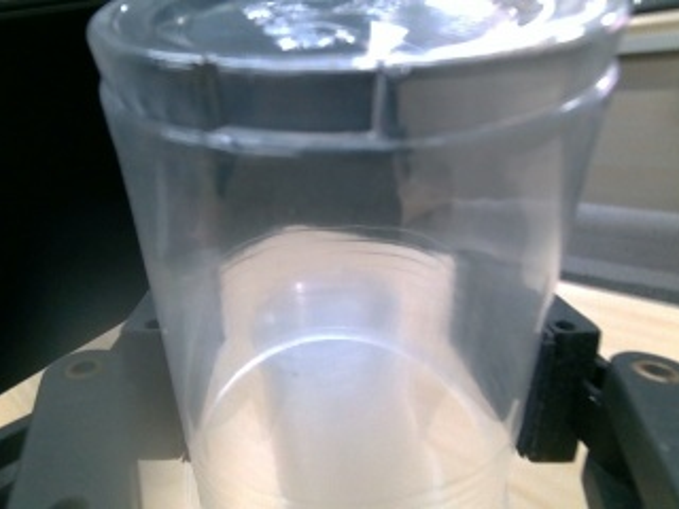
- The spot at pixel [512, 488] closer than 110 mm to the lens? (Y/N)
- N
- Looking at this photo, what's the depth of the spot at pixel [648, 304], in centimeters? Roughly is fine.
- approximately 41 cm
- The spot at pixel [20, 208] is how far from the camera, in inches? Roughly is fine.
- approximately 33 in
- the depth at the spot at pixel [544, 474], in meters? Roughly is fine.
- approximately 0.29 m
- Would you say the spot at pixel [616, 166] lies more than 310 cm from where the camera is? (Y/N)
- N
